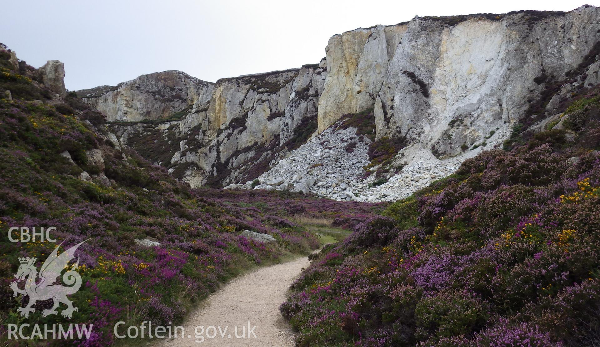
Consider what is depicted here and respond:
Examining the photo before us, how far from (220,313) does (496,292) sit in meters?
5.89

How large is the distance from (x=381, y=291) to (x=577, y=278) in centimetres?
290

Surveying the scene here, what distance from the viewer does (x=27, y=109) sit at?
12.0 m

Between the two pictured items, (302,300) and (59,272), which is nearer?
(59,272)

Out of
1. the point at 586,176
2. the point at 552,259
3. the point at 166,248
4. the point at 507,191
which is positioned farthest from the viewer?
the point at 166,248

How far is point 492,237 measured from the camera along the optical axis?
16.7ft

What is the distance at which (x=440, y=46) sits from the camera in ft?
149

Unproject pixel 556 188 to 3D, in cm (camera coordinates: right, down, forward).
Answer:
(487, 29, 516)

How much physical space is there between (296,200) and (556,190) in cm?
2752

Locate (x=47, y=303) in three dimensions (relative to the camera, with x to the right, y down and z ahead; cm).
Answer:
(-411, 212, 441)

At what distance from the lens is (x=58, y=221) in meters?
7.10

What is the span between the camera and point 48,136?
10938 millimetres

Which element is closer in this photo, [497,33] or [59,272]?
[59,272]

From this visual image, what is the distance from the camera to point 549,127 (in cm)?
929

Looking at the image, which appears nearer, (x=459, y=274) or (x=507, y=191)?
(x=459, y=274)

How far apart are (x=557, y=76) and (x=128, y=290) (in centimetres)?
4695

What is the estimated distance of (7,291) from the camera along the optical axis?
14.0 feet

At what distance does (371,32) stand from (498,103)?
105 ft

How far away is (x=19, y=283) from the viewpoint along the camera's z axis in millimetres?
4473

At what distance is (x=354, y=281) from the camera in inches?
264

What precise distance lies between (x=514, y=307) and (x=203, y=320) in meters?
5.96

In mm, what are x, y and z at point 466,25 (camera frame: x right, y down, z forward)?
(26679, -23692, 43594)

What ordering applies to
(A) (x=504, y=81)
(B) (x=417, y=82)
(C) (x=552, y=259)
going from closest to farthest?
(C) (x=552, y=259)
(A) (x=504, y=81)
(B) (x=417, y=82)
